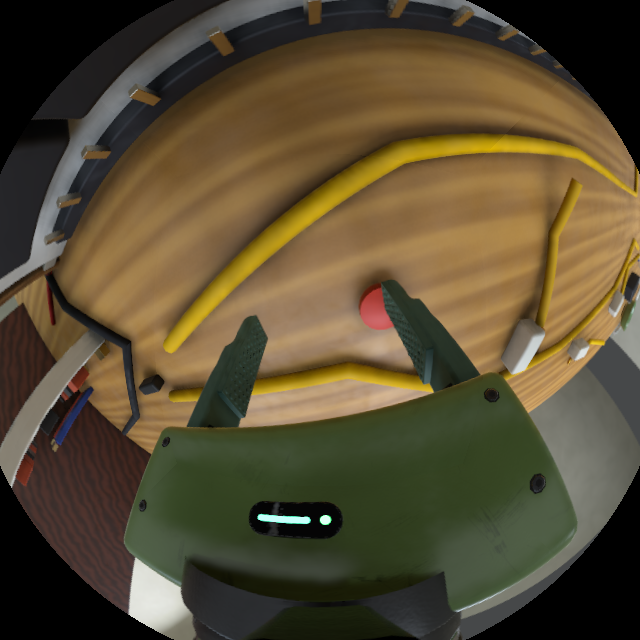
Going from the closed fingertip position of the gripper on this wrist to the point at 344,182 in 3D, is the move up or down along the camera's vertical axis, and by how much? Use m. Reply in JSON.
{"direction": "up", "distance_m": 0.081}

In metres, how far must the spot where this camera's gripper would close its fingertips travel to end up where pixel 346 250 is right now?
0.051

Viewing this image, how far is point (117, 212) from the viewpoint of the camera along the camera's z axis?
120 millimetres

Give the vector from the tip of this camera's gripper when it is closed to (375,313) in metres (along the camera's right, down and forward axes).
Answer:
(0.044, 0.002, 0.019)

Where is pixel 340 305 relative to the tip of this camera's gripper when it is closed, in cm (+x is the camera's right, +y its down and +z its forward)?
(1.7, -0.5, 3.4)

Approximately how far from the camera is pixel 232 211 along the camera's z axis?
136 mm

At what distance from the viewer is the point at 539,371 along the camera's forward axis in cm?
25.9

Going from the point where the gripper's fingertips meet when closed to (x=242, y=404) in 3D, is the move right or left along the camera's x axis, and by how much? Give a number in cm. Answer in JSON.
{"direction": "left", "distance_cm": 4.0}

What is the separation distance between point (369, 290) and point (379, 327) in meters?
0.034

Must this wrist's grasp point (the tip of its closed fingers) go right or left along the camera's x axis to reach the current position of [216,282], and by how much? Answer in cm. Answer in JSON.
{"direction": "left", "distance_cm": 8.1}

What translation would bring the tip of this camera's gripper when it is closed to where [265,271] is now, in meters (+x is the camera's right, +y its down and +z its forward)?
(-0.044, -0.032, 0.017)

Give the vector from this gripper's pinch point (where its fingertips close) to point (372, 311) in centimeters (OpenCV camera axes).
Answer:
(4.1, 0.0, 1.9)

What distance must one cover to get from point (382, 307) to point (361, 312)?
0.017 m

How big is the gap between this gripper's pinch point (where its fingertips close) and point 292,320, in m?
0.049

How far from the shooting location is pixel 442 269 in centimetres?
16.2

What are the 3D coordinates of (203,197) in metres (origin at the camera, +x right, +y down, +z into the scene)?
(-0.090, -0.095, 0.128)

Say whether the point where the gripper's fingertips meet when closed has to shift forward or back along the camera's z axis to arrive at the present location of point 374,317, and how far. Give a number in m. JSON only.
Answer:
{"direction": "forward", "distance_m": 0.021}

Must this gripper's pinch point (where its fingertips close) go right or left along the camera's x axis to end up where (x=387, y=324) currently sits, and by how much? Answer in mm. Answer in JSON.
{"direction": "right", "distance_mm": 56}

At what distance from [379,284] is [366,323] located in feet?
0.112

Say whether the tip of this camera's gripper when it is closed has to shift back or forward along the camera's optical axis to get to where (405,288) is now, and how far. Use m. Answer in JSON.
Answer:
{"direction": "forward", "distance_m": 0.026}
